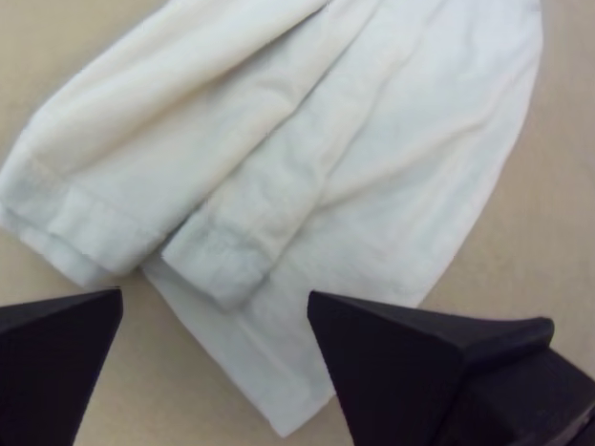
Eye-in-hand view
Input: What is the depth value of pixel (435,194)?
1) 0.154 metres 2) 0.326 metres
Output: 1
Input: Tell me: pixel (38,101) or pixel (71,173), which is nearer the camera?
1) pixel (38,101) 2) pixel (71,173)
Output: 2
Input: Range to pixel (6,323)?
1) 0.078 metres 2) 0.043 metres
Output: 2
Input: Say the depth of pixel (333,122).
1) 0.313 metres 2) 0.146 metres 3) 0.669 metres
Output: 2
